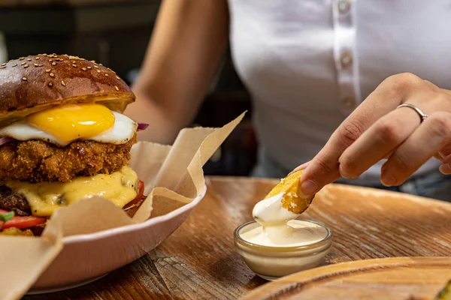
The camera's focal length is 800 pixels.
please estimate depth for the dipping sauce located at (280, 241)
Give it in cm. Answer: 54.8 centimetres
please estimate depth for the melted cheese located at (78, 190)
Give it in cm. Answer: 55.9 centimetres
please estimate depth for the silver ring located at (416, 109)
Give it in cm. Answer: 51.9 centimetres
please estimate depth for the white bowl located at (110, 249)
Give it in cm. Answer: 50.5 centimetres
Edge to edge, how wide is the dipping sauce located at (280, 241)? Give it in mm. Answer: 66 millimetres
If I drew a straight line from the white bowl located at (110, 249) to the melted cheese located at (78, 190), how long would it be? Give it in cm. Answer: 7.1 centimetres
